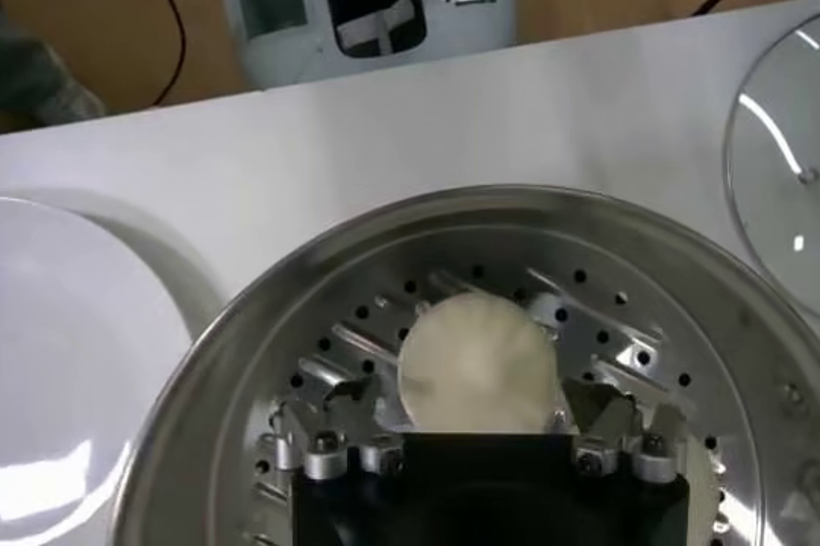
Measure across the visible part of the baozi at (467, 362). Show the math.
True span ≈ 7.7 cm
Endpoints: (397, 362), (555, 362)
Span in the image = 555 − 397 = 158 px
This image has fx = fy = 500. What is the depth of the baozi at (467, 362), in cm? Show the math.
Depth = focal length × true span / span in the image = 500 × 7.7 / 158 = 24.4 cm
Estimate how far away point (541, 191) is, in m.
0.19
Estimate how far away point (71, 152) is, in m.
0.39
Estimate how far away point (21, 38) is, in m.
0.98
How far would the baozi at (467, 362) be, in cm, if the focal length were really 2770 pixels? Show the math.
Depth = focal length × true span / span in the image = 2770 × 7.7 / 158 = 135.0 cm
